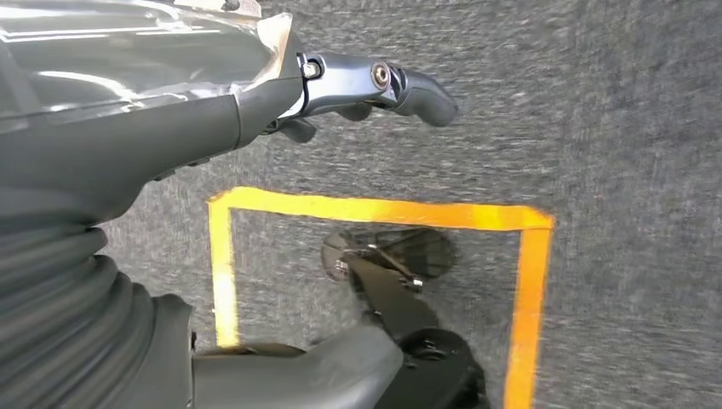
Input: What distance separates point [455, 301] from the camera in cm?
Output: It's 25.7 cm away.
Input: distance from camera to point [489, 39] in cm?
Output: Its depth is about 24.0 cm.
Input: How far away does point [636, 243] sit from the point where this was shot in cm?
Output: About 23.4 cm from the camera.
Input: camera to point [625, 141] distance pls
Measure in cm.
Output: It's about 23.1 cm away.
